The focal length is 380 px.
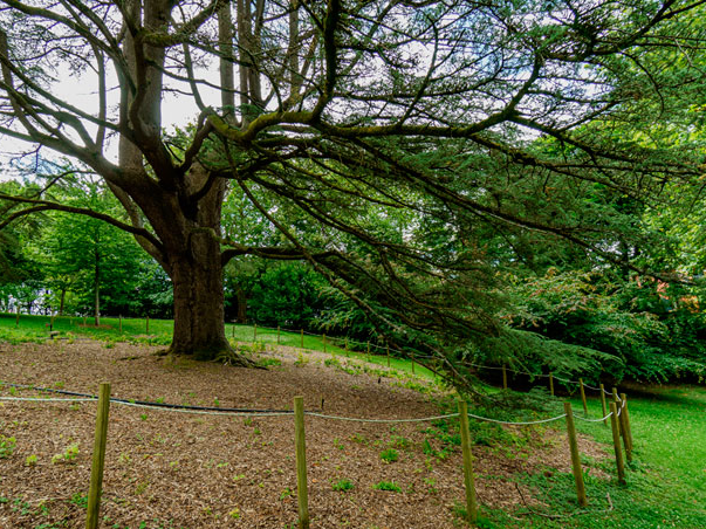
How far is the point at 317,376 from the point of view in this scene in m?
8.94

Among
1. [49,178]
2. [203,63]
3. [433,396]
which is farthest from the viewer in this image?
[433,396]

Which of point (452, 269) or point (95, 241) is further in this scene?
point (95, 241)

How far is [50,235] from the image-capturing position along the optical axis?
15.8 meters

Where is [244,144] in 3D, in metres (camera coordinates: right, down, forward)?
(-1.45, -1.57, 4.79)

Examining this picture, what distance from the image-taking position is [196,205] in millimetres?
7798

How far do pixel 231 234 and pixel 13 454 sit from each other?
53.4 ft

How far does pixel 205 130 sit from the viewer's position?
6096mm

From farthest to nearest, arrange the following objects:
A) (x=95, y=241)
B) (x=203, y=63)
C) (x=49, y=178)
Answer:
(x=95, y=241) → (x=49, y=178) → (x=203, y=63)

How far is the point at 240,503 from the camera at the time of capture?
3.34 metres

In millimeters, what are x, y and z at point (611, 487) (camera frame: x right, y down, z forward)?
(3416, 2986, 5417)

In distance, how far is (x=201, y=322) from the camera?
7766mm

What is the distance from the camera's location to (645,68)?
11.4 ft

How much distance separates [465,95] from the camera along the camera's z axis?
154 inches

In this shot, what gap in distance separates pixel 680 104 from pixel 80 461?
6540mm

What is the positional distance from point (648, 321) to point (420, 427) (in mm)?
9103

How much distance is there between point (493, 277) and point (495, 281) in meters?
0.07

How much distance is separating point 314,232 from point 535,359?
620 centimetres

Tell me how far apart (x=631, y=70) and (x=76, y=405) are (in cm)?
721

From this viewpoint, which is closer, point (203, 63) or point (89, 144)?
point (203, 63)

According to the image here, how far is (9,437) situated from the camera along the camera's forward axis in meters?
3.49

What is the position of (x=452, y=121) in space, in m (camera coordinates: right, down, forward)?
(1.06, -1.57, 4.24)

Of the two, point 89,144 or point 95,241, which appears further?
point 95,241
